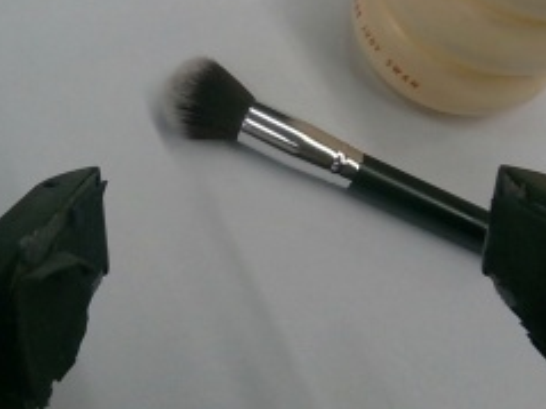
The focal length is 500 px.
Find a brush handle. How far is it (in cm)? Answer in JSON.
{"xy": [384, 186], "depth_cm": 20.3}
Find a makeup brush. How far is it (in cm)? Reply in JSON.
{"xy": [218, 110], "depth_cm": 20.3}
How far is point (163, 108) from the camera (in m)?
0.22
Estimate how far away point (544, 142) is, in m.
0.24
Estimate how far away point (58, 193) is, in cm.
8.6
